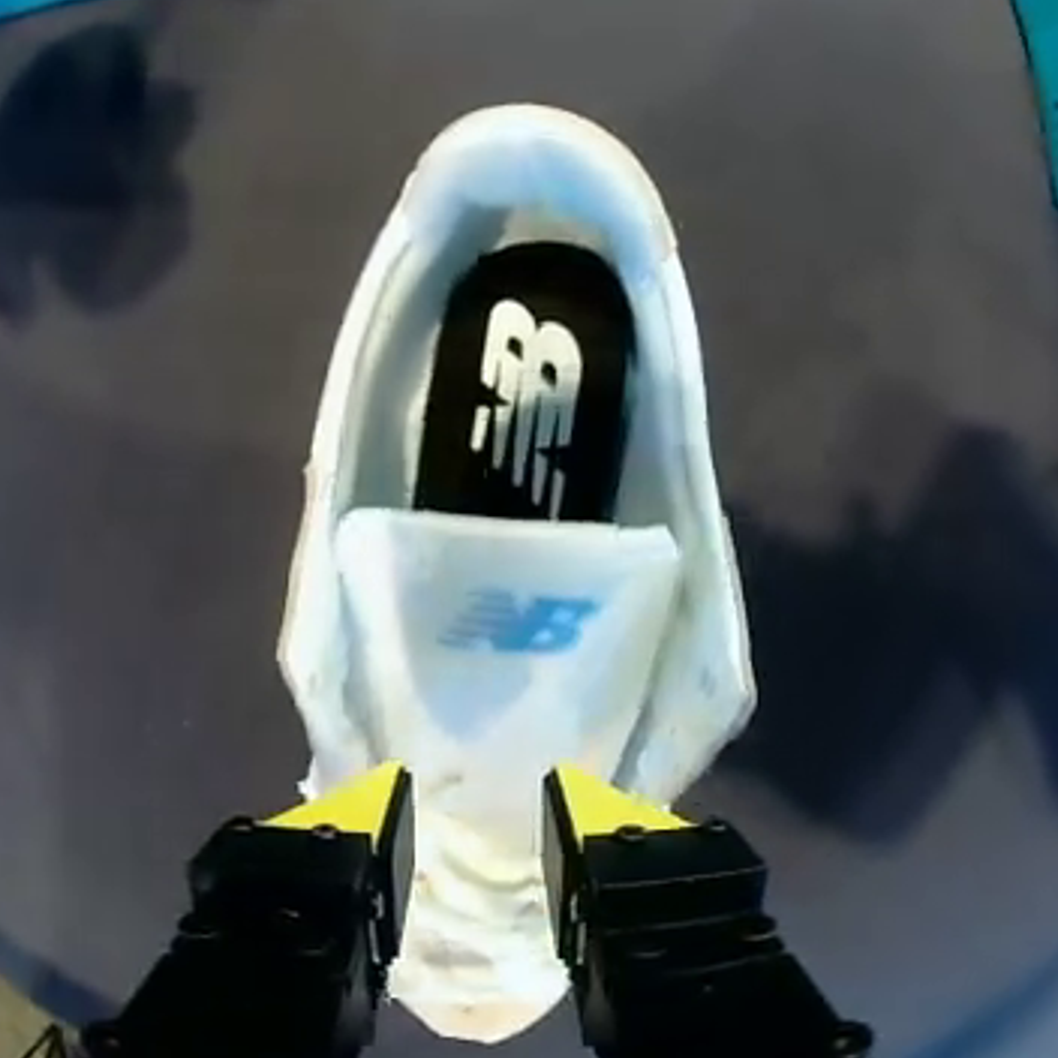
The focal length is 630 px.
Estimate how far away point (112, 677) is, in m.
0.24
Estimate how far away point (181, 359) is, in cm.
22.4
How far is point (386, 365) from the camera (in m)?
0.14
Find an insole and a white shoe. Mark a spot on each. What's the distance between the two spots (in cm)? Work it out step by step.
Insole: at (521, 440), depth ~ 17.4 cm
White shoe: at (455, 623), depth ~ 11.4 cm
Difference in the image plane ~ 4.5 cm
Depth difference = 17.4 - 11.4 = 6.0 cm
Distance = sqrt(difference in the image plane**2 + depth difference**2) = sqrt(4.5**2 + 6.0**2) = 7.5 cm
